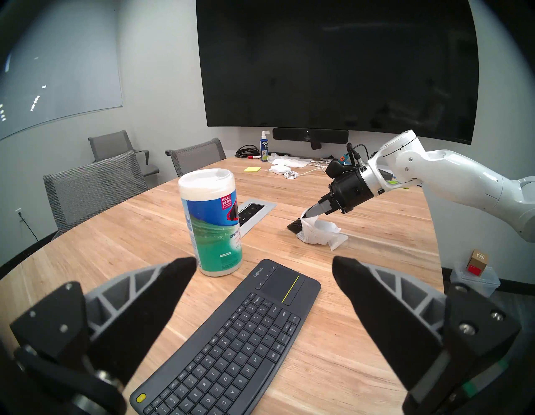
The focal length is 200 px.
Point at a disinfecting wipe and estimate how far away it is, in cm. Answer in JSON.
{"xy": [207, 190], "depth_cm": 34.6}
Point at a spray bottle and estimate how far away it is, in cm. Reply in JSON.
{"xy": [262, 140], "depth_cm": 127.1}
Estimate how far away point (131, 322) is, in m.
0.062
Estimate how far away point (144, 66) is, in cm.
176.1
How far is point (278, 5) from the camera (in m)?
0.956
